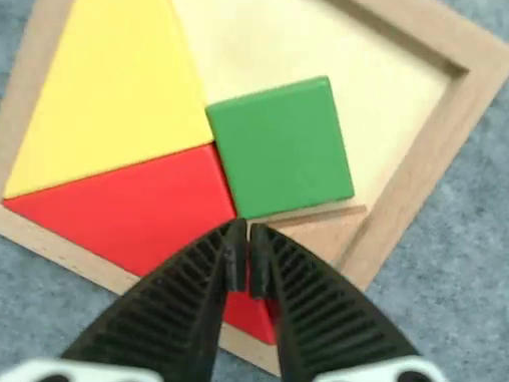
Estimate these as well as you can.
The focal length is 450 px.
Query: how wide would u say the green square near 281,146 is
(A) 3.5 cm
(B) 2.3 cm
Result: A
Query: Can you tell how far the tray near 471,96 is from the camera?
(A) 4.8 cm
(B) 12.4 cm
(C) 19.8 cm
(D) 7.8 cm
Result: B
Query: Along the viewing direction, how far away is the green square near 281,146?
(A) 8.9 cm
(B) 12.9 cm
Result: B
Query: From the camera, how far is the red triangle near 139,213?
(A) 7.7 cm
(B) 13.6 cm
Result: B
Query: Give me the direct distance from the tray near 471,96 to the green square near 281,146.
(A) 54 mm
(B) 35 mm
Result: A
